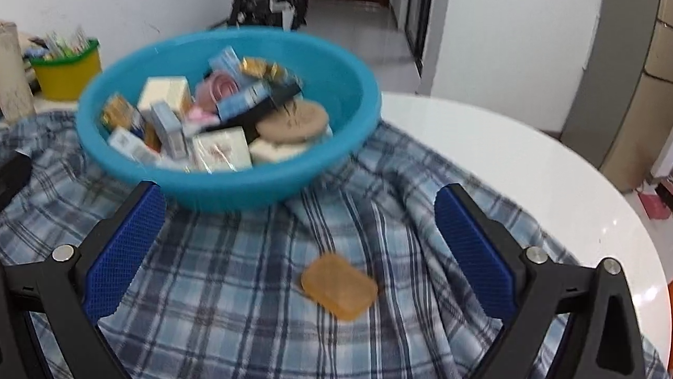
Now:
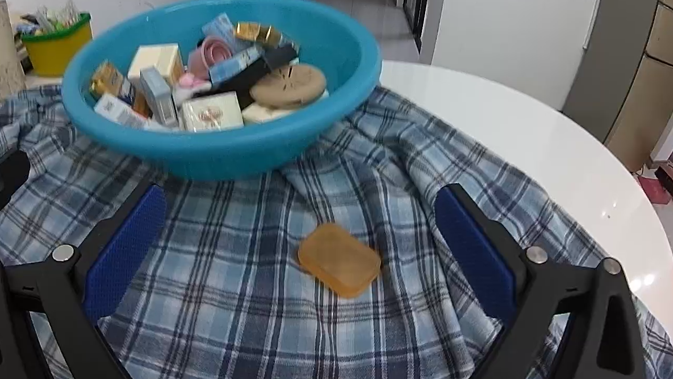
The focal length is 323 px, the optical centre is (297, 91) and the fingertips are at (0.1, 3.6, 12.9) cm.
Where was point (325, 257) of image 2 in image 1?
[326, 283]
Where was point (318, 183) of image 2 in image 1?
[320, 215]
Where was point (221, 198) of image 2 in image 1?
[229, 228]
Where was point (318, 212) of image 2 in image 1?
[320, 242]
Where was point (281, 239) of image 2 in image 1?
[286, 267]
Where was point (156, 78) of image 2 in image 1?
[166, 112]
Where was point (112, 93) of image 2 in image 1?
[124, 127]
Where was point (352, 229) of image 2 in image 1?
[352, 258]
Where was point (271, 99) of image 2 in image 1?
[276, 135]
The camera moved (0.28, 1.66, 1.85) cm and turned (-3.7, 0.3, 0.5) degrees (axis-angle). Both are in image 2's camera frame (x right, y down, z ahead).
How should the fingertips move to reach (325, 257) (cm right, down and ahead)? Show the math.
In image 1: (326, 283)
Lens distortion: too large to triangulate
Depth ≈ 21.3 cm
Right of the camera ≈ 2.1 cm
Down from the camera ≈ 12.1 cm
Offset = (right, down, depth) − fingertips = (2.1, 12.1, 21.3) − (0.1, 3.6, 12.9) = (2.0, 8.5, 8.4) cm
Between the fingers? no
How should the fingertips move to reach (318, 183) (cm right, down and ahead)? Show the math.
In image 1: (320, 215)
Lens distortion: small
Without the rotation = (320, 215) rotated by (3.7, -0.3, -0.5) degrees = (319, 191)
Parallax in y = 191 − 183 = 8 px, too small to triangulate
Depth ≈ 28.5 cm
Right of the camera ≈ 1.9 cm
Down from the camera ≈ 8.3 cm
Offset = (right, down, depth) − fingertips = (1.9, 8.3, 28.5) − (0.1, 3.6, 12.9) = (1.8, 4.7, 15.6) cm
Between the fingers? no
